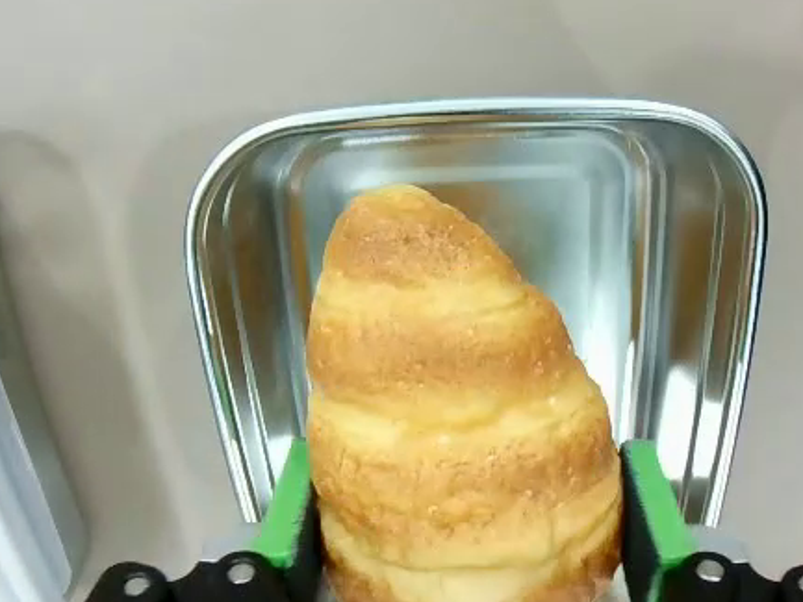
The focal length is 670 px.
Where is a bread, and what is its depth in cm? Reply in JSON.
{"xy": [455, 426], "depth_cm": 10.5}
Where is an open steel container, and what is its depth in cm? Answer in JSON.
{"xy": [692, 291], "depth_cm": 17.3}
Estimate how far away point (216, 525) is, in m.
0.231
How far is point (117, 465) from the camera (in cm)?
22.0
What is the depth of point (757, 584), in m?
0.092
